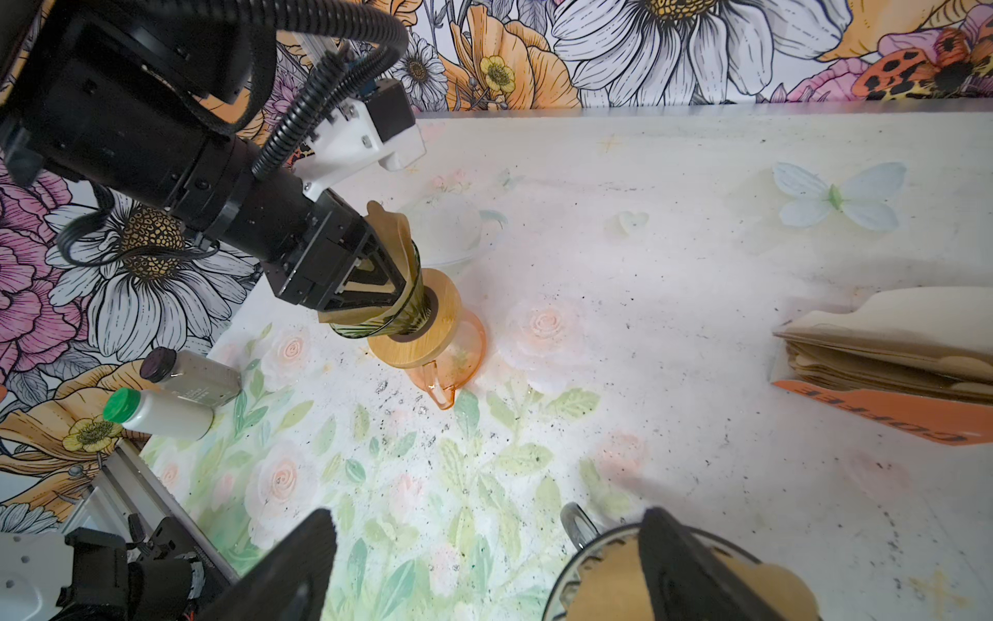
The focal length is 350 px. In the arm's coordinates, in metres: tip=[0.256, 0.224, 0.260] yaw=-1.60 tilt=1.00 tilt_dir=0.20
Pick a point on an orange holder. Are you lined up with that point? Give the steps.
Orange holder: at (885, 415)
Where the gripper would land if lowered straight down: (582, 527)
Offset right in the image ≈ 0.224 m
Offset up in the image ≈ 0.064 m
Image right, in the arm's axes = (cos(yaw), sin(yaw)) = (cos(-1.60), sin(-1.60)) = (-0.029, -1.000)
Image up, in the arm's axes = (-sin(yaw), cos(yaw)) = (1.000, -0.029)
Move = offset right · image right + offset up · image up = 0.224 · (-0.029, -1.000) + 0.064 · (1.000, -0.029) = (0.058, -0.226) m
New position = tip + move = (0.256, 0.224) + (0.058, -0.226) = (0.314, -0.002) m
Distance to move = √(0.058² + (-0.226)²) = 0.233 m
Lined up (within 0.02 m)? 0.233 ≥ 0.02, so no
